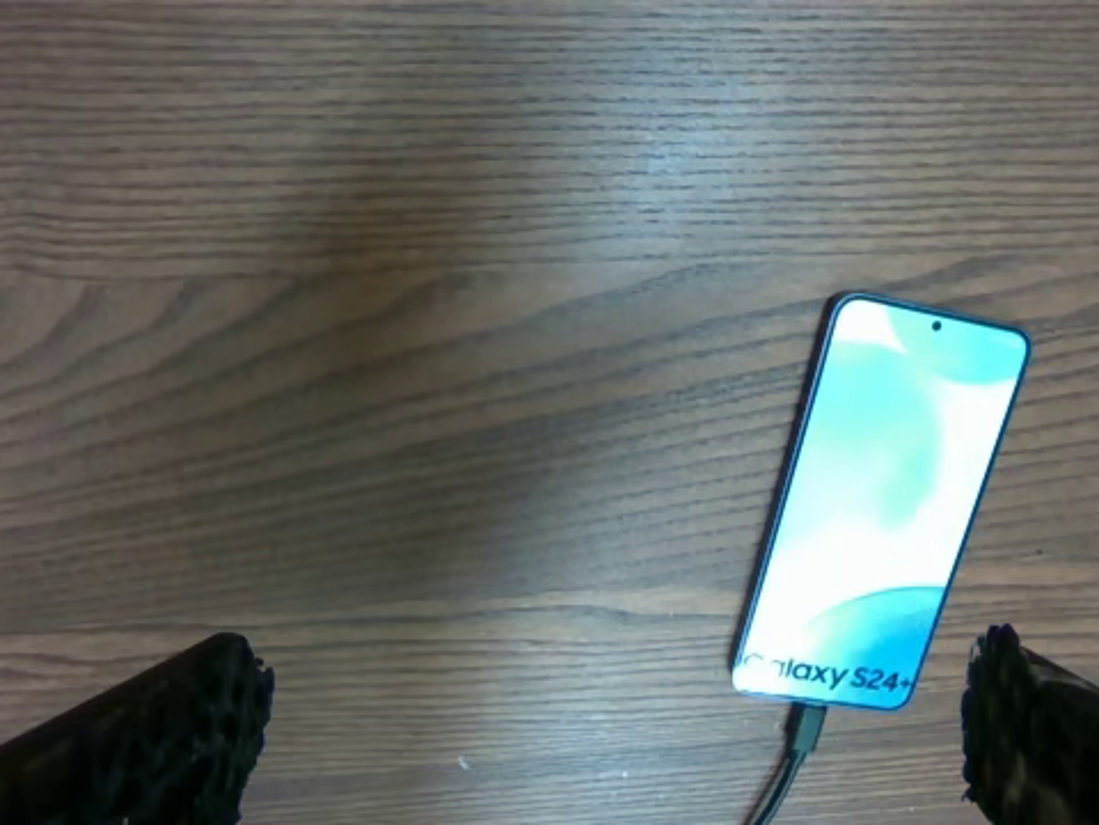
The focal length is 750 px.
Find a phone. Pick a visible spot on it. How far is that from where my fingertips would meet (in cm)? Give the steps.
Where the fingertips would meet: at (617, 677), depth ~ 9.5 cm
Phone: at (921, 367), depth ~ 26.1 cm
Forward = object depth - fingertip depth = 26.1 - 9.5 = 16.6 cm
Right of the fingertips ~ 10.5 cm
Down from the fingertips ~ -5.0 cm
Distance = sqrt(forward**2 + right**2 + down**2) = sqrt(16.6**2 + 10.5**2 + (-5.0)**2) = 20.3 cm
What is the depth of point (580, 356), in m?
0.258
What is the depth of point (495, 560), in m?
0.275
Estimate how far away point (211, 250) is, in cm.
23.7
